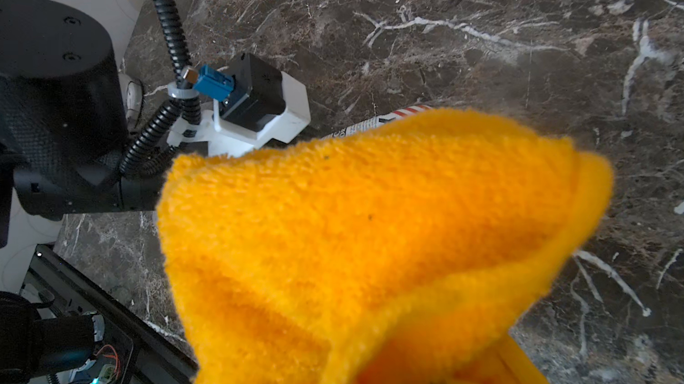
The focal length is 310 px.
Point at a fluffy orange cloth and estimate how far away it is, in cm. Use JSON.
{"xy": [362, 256], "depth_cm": 6.6}
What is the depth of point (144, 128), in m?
0.177
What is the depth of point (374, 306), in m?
0.065
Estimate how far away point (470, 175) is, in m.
0.063
